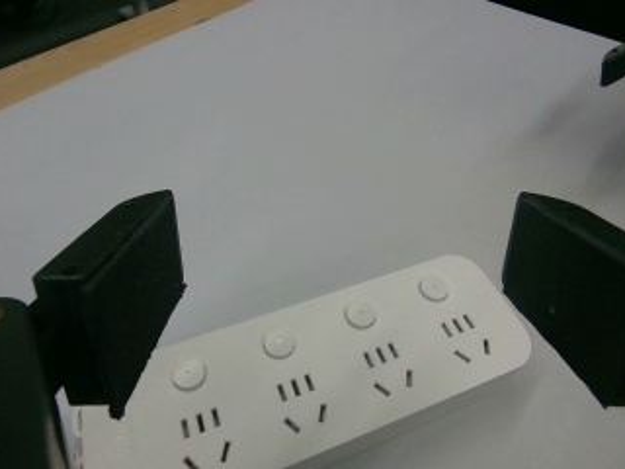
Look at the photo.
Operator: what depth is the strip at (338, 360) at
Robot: About 195 millimeters from the camera.
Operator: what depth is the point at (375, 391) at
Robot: About 186 millimeters from the camera.
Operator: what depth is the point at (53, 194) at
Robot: About 298 millimeters from the camera.
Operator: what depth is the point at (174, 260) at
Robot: About 98 millimeters from the camera.
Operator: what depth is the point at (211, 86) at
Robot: About 383 millimeters from the camera.
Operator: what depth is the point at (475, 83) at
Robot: About 396 millimeters from the camera.
